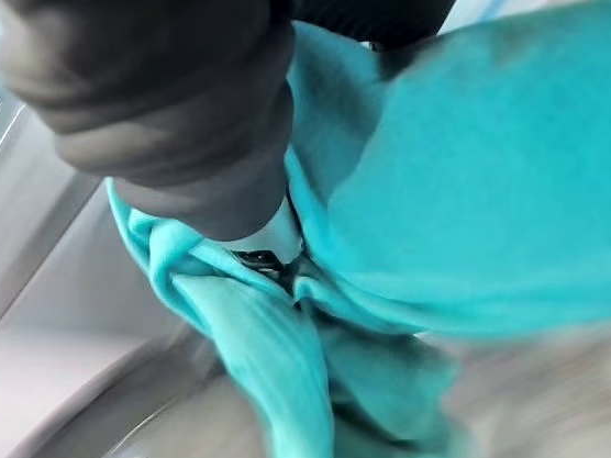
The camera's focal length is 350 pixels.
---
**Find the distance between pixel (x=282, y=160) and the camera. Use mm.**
Approximately 80 mm.

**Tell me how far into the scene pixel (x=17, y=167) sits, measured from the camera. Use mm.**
About 194 mm.

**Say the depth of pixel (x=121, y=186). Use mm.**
Estimated at 70 mm.

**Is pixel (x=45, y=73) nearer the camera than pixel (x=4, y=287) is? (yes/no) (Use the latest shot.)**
yes

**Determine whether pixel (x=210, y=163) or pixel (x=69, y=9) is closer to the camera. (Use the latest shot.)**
Pixel (x=69, y=9) is the nearer one.

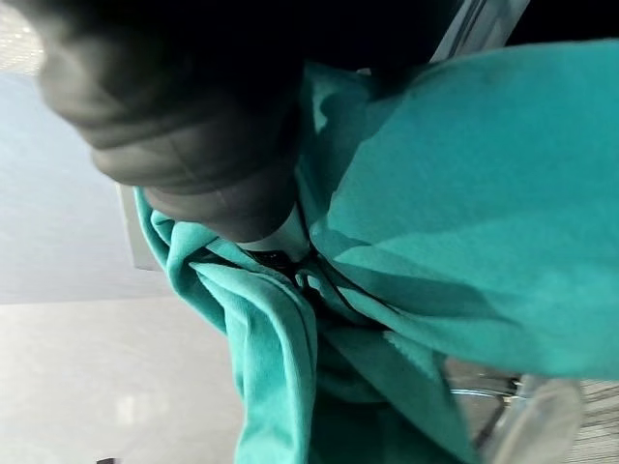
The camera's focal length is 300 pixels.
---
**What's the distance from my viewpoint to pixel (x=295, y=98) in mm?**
Depth: 71 mm.

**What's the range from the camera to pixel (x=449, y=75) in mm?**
Its depth is about 83 mm.

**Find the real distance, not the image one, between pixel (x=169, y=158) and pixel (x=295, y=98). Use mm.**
roughly 32 mm

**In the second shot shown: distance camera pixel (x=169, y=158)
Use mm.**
It's about 63 mm away.

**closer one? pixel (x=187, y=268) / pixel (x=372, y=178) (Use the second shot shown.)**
Pixel (x=372, y=178), it seems.

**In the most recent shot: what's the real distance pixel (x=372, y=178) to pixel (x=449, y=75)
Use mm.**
About 34 mm.

